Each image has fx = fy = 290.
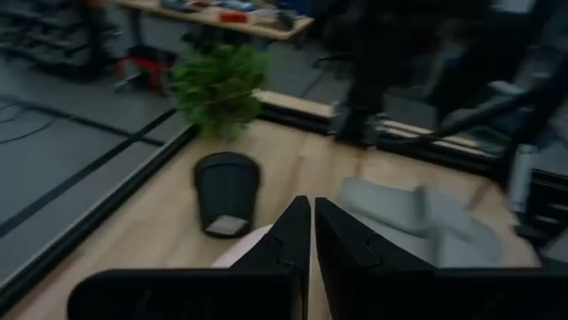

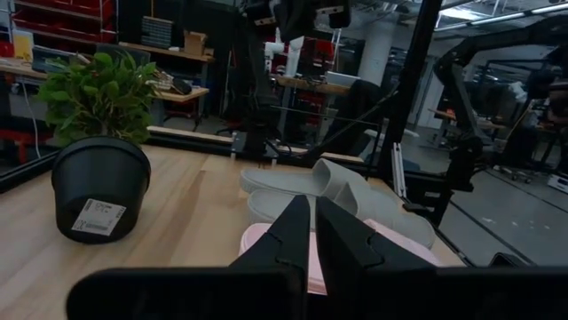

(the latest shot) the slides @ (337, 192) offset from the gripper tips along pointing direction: 11.6in
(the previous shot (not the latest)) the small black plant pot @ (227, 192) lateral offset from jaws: left by 3.8in
